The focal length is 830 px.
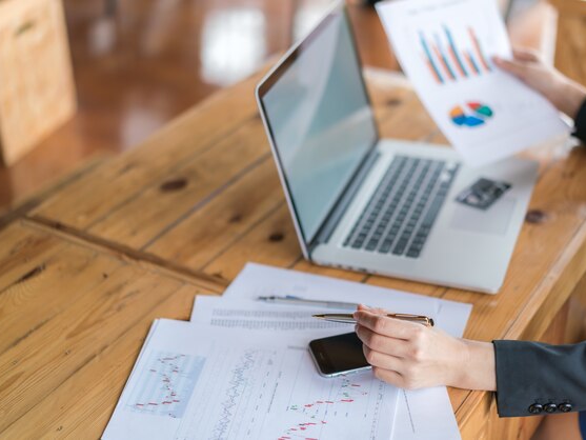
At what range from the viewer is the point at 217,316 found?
43.4 inches

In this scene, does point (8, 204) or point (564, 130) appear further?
point (8, 204)

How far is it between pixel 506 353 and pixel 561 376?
0.07 meters

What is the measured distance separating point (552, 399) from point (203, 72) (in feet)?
8.37

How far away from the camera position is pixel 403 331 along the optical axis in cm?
98

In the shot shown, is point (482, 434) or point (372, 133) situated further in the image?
point (372, 133)

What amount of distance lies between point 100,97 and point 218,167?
1.81m

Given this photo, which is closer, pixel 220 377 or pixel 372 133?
pixel 220 377

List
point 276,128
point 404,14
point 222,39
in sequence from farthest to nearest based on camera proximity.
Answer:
point 222,39 > point 404,14 > point 276,128

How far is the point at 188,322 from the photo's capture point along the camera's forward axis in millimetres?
1087

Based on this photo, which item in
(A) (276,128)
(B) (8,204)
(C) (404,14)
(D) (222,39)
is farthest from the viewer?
(D) (222,39)

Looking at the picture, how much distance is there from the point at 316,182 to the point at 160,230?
9.8 inches

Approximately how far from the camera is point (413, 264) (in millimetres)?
1198

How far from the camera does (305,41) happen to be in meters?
1.27

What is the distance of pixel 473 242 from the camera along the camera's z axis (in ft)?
4.11

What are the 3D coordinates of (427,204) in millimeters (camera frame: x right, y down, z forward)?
(218, -25, 1346)

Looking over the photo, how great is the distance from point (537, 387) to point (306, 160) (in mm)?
471

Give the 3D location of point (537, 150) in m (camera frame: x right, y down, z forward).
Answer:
(0.44, -0.13, 1.51)

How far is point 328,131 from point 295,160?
0.14 m

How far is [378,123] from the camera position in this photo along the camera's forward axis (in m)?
1.61

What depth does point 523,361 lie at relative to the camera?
1005 mm

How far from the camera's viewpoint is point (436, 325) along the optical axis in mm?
1084

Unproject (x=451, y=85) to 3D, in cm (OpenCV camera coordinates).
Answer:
(27, -23, 140)
